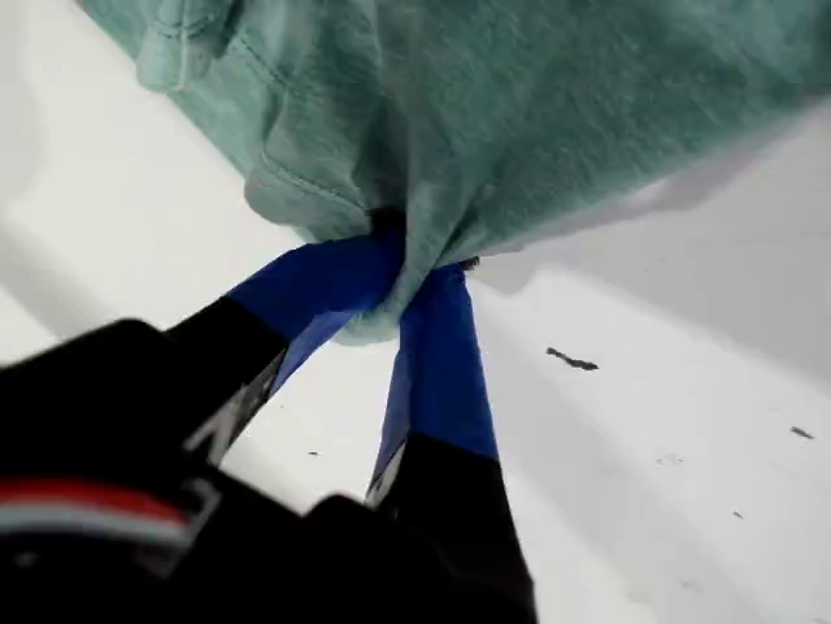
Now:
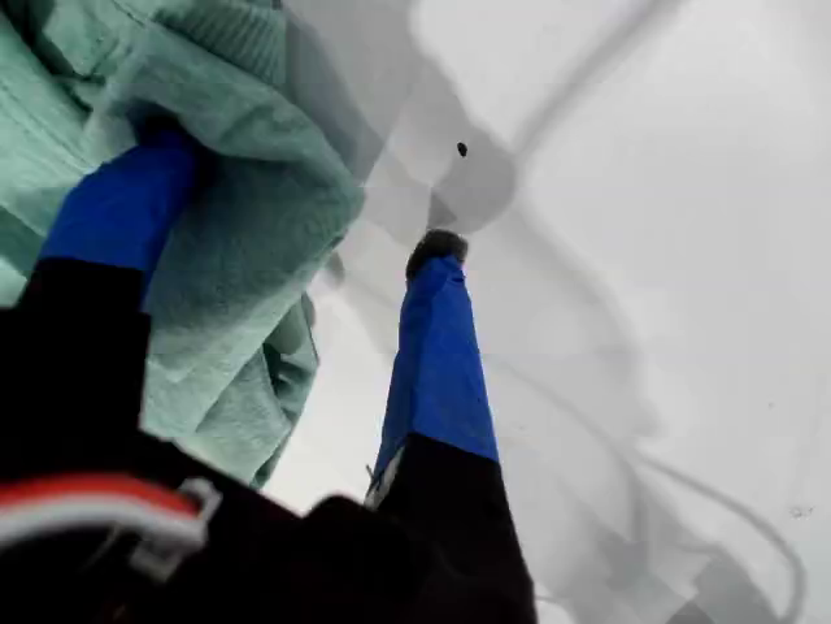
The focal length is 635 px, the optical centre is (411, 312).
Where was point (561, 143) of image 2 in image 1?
out of view
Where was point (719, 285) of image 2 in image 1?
out of view
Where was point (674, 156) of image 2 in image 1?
out of view
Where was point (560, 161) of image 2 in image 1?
out of view
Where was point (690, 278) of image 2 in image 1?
out of view
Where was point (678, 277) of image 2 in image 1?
out of view
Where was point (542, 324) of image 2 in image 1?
out of view
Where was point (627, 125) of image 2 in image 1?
out of view
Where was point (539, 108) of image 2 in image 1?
out of view
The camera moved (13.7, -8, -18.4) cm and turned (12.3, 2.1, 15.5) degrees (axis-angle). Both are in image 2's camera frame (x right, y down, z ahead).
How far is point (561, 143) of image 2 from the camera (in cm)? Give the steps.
Match in image 1: out of view, so can't triangulate
Estimated depth: about 15.9 cm
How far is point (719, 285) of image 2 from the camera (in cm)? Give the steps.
Match in image 1: out of view, so can't triangulate
Estimated depth: about 16.8 cm
